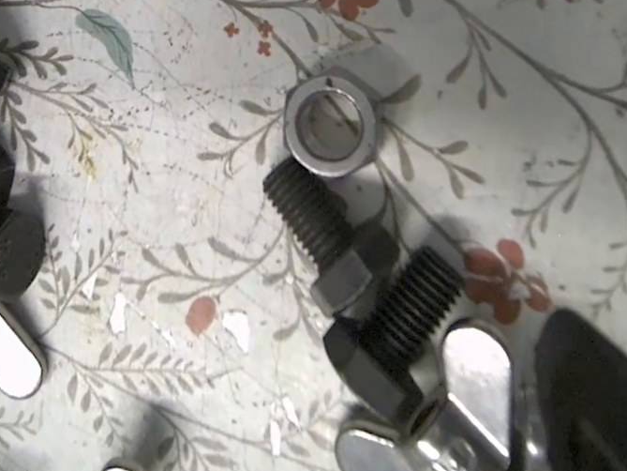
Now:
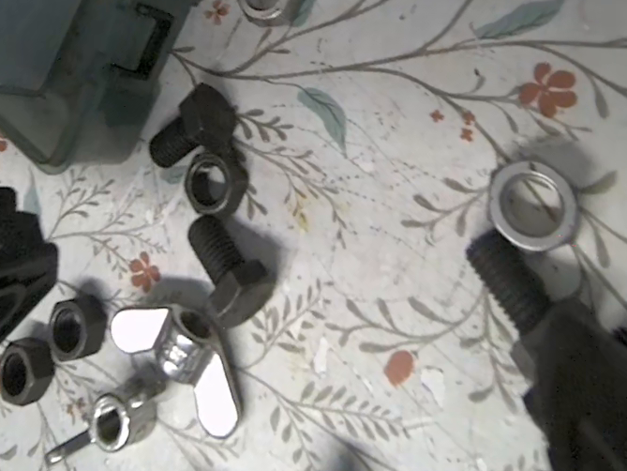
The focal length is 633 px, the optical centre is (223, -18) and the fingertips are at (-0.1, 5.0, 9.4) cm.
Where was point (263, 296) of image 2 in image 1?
[47, 259]
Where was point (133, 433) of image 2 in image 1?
out of view
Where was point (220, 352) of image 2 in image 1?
[10, 323]
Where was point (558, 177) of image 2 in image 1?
[357, 91]
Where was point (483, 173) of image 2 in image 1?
[282, 92]
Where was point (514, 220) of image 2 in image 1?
[312, 144]
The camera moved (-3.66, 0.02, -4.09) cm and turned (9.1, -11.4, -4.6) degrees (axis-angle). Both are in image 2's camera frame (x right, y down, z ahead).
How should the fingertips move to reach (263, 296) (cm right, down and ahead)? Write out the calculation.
Match in image 1: (47, 259)
Lens distortion: small
Without the rotation = (47, 259) rotated by (-9.1, 11.4, 4.6) degrees = (142, 363)
Parallax in x = 142 - 263 = -121 px
Pixels from centre = 142 - 223 = -81 px
Depth = (focal length * move right - pixels from centre * move ahead) / parallax = (633 * (-3.66) - (-81) * (-4.09)) / (-121) = (-2316.78 - 331.29) / (-121) = -2648.07 / (-121) = 21.9 cm
Right of the camera: about 1.4 cm
Down from the camera: about 10.2 cm
Offset = (right, down, depth) - fingertips = (1.4, 10.2, 21.9) - (-0.1, 5.0, 9.4) = (1.5, 5.2, 12.5) cm
Would closing now pinch that exact spot? no
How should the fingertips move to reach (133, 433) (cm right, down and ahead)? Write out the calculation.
Match in image 1: out of view, so can't triangulate
Depth: about 22.5 cm
Right of the camera: about -3.2 cm
Down from the camera: about 15.0 cm
Offset = (right, down, depth) - fingertips = (-3.2, 15.0, 22.5) - (-0.1, 5.0, 9.4) = (-3.1, 10.0, 13.1) cm
Would closing now pinch that exact spot? no
